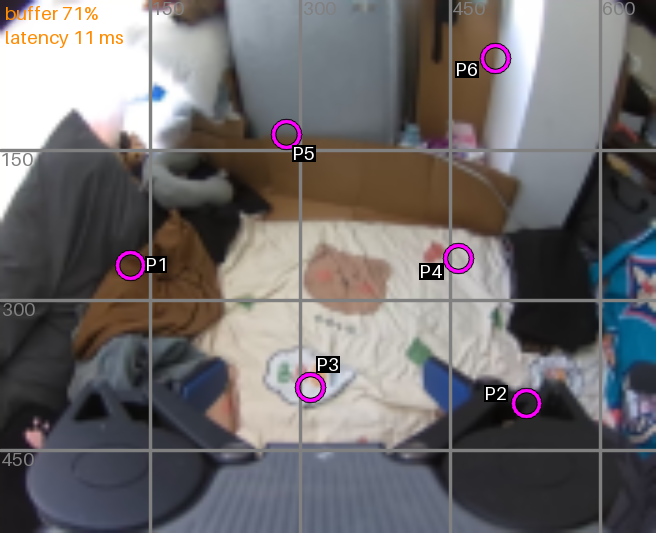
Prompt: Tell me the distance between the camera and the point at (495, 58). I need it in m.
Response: Approx. 0.557 m

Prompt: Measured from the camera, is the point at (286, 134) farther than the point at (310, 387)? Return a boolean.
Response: True

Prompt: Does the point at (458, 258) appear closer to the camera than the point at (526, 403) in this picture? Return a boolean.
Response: False

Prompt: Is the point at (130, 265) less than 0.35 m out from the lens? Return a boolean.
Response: False

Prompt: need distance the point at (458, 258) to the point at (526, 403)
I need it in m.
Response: Approx. 0.697 m

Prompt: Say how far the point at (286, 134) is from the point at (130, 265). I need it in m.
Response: Approx. 0.526 m

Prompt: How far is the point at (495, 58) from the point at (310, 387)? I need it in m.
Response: Approx. 0.961 m

